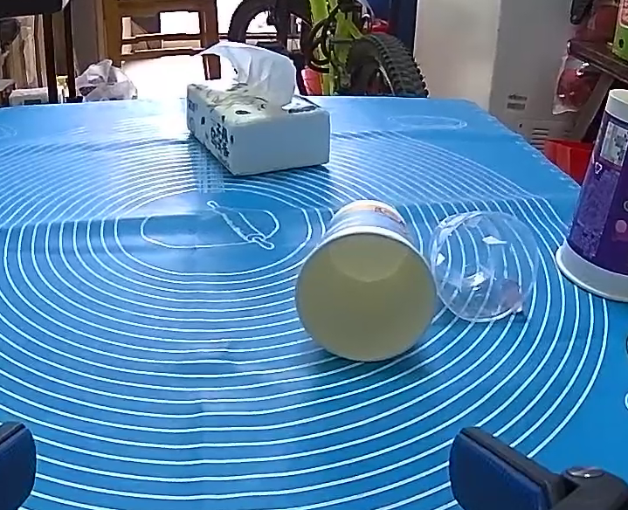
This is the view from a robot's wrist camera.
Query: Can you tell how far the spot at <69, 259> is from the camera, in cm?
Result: Around 39.9 centimeters.
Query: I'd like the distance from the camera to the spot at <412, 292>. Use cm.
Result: The depth is 31.2 centimeters.
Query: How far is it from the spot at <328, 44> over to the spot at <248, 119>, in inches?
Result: ~30.0 inches
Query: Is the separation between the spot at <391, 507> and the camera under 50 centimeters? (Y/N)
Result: Y
